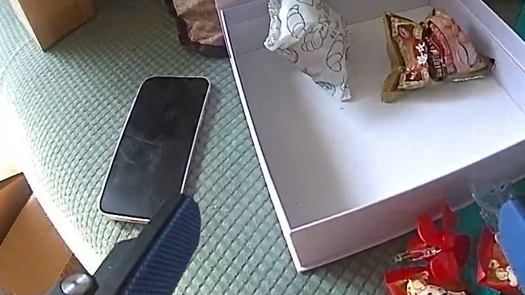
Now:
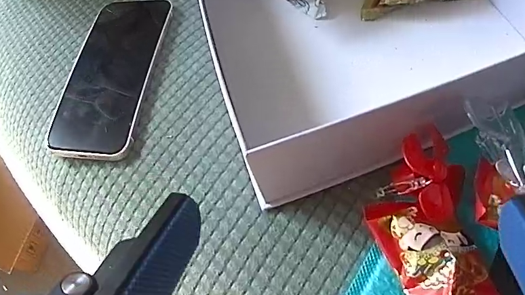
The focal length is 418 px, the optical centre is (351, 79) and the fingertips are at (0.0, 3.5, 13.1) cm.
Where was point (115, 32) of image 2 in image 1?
[158, 108]
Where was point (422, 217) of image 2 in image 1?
[433, 280]
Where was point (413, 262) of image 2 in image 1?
out of view
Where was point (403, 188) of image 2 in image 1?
[417, 255]
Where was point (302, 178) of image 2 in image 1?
[332, 246]
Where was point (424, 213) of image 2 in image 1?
[435, 277]
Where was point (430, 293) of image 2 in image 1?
out of view
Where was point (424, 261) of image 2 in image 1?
out of view
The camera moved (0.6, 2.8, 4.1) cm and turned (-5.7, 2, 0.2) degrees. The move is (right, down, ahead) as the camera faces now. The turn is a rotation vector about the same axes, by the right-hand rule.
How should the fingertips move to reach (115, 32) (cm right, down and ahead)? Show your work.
Match in image 1: (158, 108)
Lens distortion: too large to triangulate
Depth ≈ 28.8 cm
Right of the camera ≈ -18.4 cm
Down from the camera ≈ -3.6 cm
Offset = (right, down, depth) − fingertips = (-18.4, -3.6, 28.8) − (0.0, 3.5, 13.1) = (-18.4, -7.1, 15.7) cm
Between the fingers? no
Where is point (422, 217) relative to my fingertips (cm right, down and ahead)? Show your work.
Match in image 1: (433, 280)
Lens distortion: too large to triangulate
Depth ≈ 19.8 cm
Right of the camera ≈ 3.6 cm
Down from the camera ≈ 6.9 cm
Offset = (right, down, depth) − fingertips = (3.6, 6.9, 19.8) − (0.0, 3.5, 13.1) = (3.6, 3.4, 6.7) cm
Between the fingers? no
